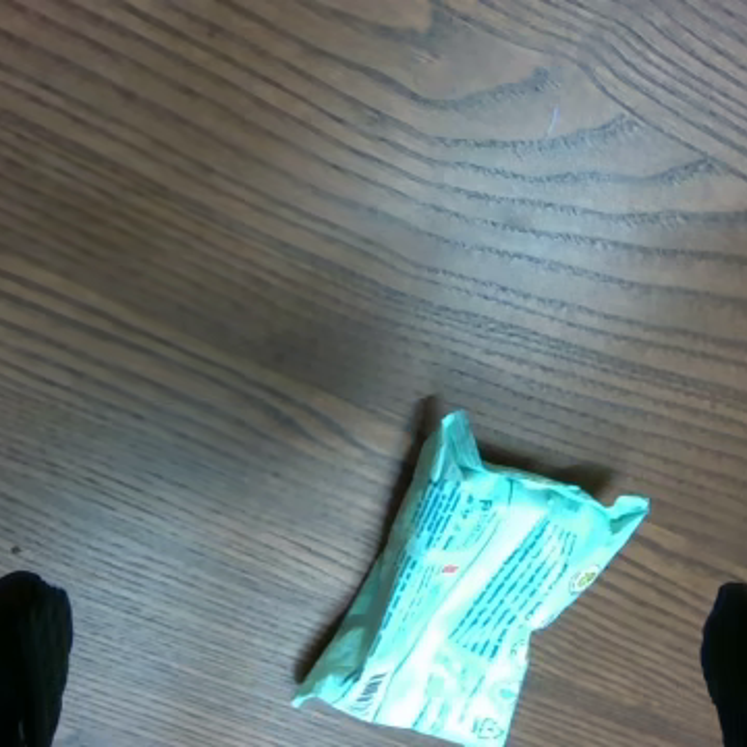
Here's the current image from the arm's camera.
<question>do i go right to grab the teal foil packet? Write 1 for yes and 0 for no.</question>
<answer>1</answer>
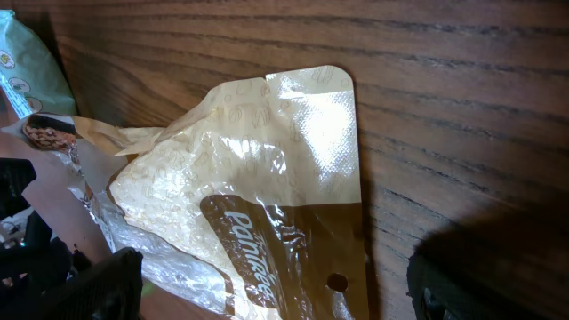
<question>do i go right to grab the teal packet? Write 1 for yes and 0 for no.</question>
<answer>0</answer>
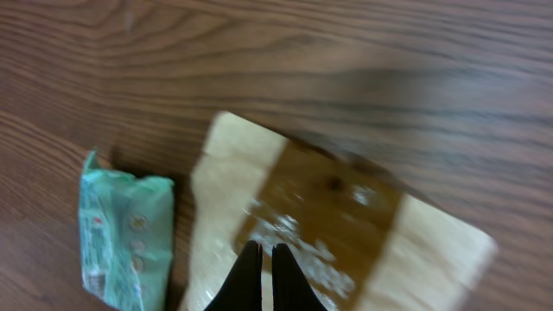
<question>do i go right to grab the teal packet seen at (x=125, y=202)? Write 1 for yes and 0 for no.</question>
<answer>0</answer>
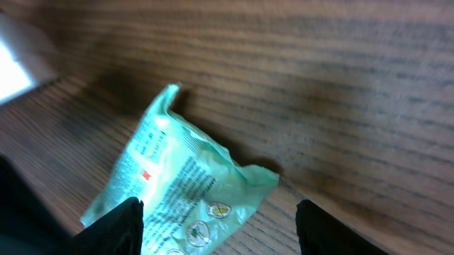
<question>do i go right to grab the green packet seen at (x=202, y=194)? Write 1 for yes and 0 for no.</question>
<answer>0</answer>
